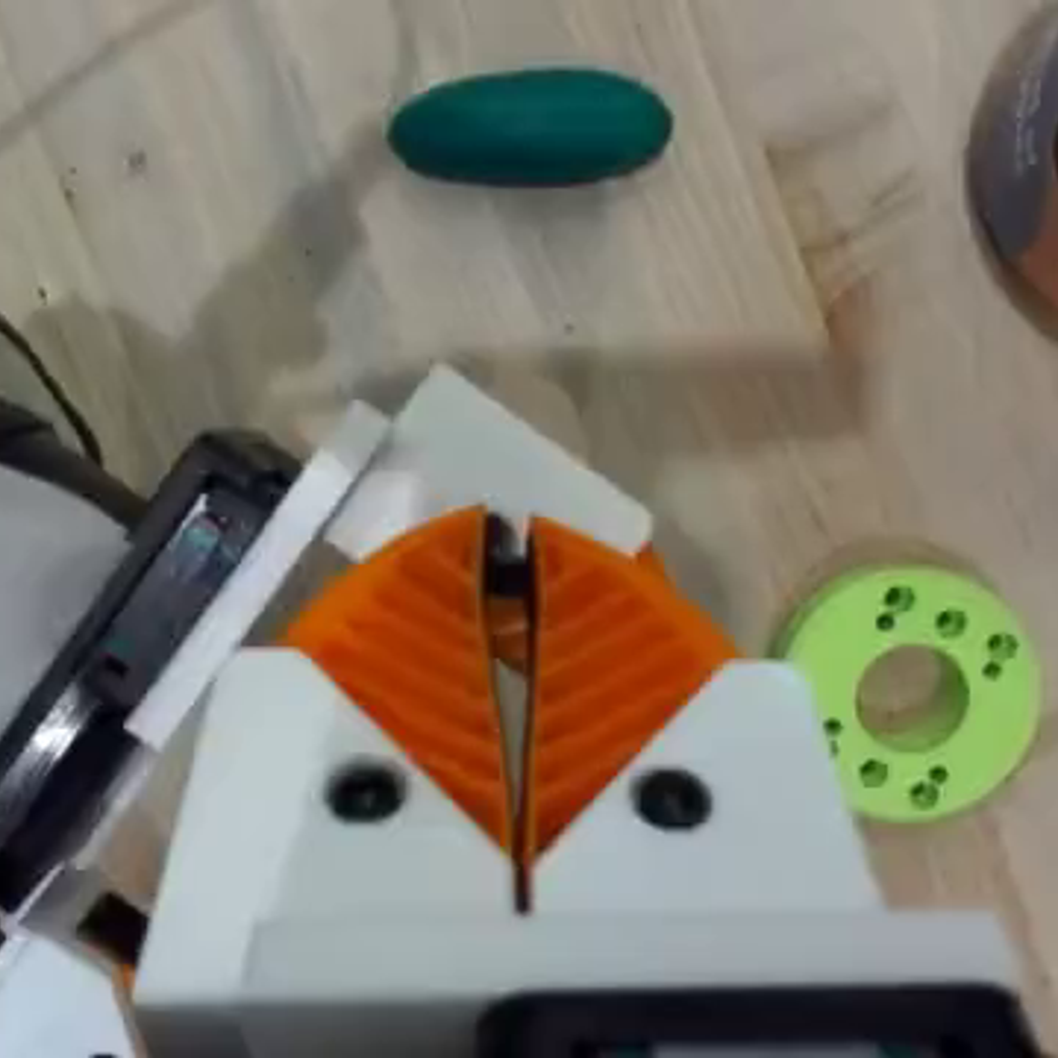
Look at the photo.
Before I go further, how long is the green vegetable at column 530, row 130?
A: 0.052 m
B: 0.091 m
B
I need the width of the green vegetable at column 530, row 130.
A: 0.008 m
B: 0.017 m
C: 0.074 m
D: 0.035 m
D
